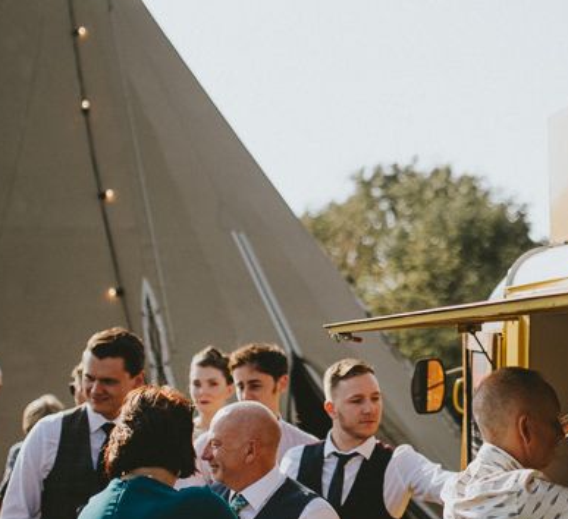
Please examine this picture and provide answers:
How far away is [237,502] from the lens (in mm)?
3067

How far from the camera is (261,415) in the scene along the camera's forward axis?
312 centimetres

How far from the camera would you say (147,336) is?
762 cm

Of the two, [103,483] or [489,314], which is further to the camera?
[103,483]

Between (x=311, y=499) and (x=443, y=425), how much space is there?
497 cm

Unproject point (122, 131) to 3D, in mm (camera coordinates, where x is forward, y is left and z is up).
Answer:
(8177, 1319, 1050)

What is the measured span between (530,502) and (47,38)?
683 centimetres

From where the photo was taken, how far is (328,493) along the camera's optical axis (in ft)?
12.8

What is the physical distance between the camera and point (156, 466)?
2.50 m

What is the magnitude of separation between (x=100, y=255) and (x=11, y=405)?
1.31 metres

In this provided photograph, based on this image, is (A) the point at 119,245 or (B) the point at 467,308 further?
(A) the point at 119,245

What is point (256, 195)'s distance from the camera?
857 centimetres

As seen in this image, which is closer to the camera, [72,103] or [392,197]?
[72,103]

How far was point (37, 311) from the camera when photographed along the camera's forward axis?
758cm

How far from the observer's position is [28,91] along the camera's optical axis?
8111 mm

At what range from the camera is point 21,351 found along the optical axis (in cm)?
747

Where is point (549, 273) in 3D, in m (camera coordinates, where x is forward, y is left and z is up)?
(3.65, -0.97, -0.05)

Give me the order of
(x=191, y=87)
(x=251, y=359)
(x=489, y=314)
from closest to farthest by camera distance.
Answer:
(x=489, y=314) → (x=251, y=359) → (x=191, y=87)

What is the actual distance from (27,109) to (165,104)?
115 cm

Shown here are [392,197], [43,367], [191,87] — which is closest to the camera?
[43,367]

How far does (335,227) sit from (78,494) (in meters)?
28.7

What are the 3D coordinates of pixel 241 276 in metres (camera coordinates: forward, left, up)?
(8.03, 0.34, -0.13)

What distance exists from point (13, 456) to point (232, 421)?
2659mm
